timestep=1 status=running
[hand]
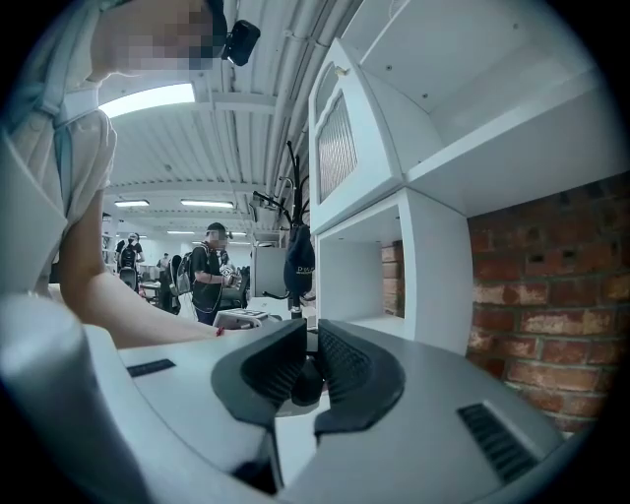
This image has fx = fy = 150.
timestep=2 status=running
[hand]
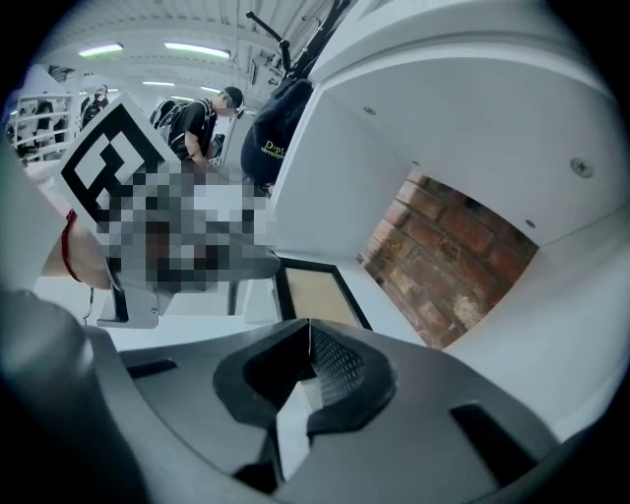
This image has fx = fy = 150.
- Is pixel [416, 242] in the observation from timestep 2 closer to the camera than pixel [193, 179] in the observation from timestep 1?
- yep
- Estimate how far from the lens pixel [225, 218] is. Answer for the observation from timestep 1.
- 10.9 feet
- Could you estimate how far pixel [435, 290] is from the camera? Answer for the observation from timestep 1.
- 0.5 feet
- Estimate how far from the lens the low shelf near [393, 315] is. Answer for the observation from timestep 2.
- 0.8 feet
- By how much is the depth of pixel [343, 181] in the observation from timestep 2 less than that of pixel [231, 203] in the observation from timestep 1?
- 8.7 feet
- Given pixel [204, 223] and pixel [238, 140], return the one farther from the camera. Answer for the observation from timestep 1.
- pixel [204, 223]
